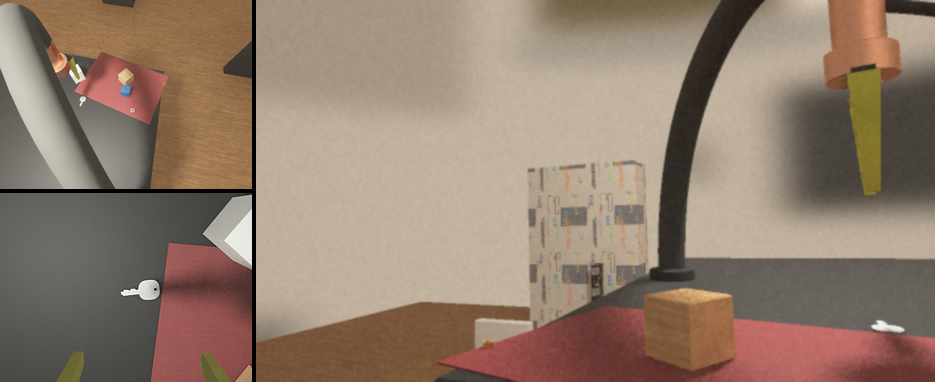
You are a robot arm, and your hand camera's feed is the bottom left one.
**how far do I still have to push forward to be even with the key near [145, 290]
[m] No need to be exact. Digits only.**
0.14

